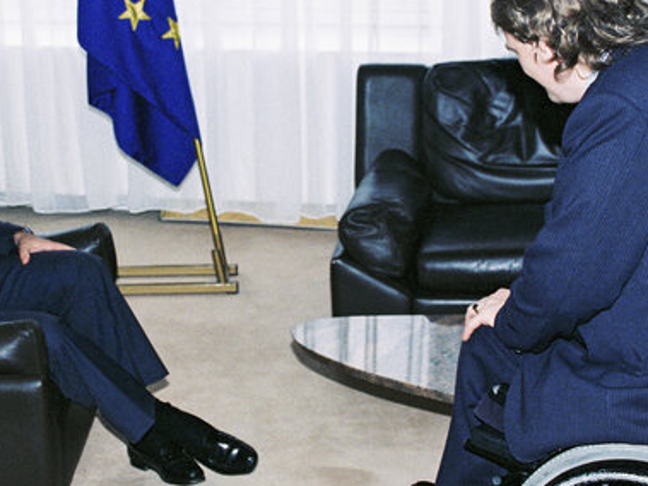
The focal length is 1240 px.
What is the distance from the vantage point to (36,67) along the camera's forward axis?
481 centimetres

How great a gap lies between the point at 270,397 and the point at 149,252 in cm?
134

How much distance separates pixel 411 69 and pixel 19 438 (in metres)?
2.01

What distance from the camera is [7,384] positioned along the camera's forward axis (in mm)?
2476

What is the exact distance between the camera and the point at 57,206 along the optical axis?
16.3 feet

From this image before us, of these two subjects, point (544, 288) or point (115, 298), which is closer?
point (544, 288)

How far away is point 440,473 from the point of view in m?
2.28

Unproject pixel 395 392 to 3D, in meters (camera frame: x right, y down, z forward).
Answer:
(0.19, 0.39, 3.27)

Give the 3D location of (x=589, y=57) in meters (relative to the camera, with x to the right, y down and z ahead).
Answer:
(0.41, -0.29, 1.94)

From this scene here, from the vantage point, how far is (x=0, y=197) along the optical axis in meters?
5.06

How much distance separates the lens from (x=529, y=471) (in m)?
2.04

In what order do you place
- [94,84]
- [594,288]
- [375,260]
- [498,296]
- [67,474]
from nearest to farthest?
1. [594,288]
2. [498,296]
3. [67,474]
4. [375,260]
5. [94,84]

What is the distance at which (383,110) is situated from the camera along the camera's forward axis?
4.00 meters

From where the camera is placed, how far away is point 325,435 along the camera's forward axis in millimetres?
3137

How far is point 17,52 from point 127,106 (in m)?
0.88

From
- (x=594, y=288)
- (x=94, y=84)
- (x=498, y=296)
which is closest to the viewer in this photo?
(x=594, y=288)

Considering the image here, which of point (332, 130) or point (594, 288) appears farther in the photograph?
point (332, 130)

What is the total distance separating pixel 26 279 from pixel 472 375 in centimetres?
118

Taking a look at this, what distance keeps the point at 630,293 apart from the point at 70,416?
53.0 inches

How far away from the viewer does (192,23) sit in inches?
186

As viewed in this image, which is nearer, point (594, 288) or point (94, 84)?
point (594, 288)

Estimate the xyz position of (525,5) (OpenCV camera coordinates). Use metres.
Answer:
(0.31, -0.37, 1.93)

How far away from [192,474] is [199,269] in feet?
4.83
